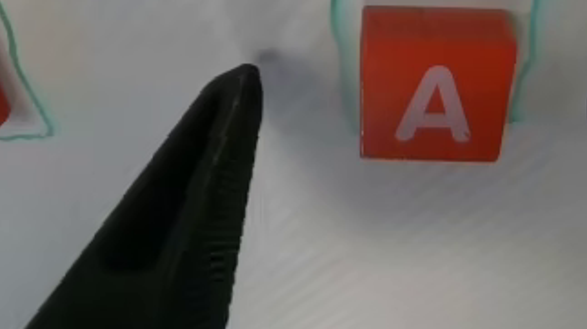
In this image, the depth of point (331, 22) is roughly 121 mm.
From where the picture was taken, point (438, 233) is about 156 mm away.
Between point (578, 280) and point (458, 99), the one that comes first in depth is point (458, 99).
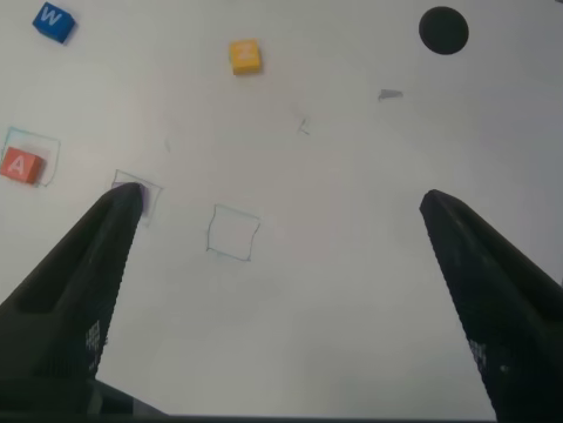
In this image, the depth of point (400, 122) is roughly 437 mm.
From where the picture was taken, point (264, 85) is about 422 mm away.
